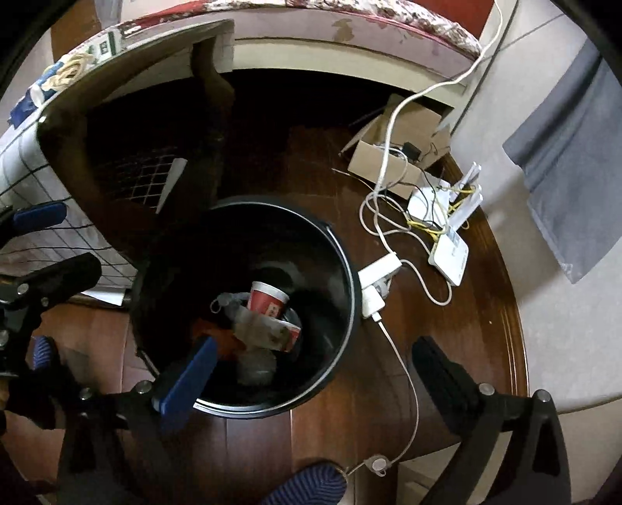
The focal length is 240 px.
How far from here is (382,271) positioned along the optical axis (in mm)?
455

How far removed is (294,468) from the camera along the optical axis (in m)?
0.327

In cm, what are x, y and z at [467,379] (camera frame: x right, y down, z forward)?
(5.8, 4.2, 6.9)

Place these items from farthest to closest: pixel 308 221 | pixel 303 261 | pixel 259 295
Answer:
pixel 259 295
pixel 303 261
pixel 308 221

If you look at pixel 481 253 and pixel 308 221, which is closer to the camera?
pixel 308 221

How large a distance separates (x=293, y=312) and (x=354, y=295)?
0.241m

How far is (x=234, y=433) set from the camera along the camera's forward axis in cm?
34.4

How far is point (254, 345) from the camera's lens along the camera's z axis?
1.229 ft

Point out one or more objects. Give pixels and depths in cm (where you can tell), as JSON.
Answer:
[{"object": "striped sock", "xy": [311, 486]}, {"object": "red cup", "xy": [268, 299], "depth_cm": 41.1}, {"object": "power strip", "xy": [379, 272], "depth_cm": 45.4}]

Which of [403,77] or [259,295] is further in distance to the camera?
[403,77]

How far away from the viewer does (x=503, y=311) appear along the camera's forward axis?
488 millimetres

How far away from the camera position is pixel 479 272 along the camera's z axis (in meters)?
0.570

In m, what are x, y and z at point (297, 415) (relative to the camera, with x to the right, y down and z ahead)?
(-0.028, 0.271, 0.379)

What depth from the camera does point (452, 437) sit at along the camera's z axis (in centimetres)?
36.8

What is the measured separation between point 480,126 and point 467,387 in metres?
0.846

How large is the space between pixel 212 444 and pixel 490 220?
89.3 centimetres

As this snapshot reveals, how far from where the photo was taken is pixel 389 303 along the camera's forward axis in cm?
50.1

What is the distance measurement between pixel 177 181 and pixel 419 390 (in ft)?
2.374
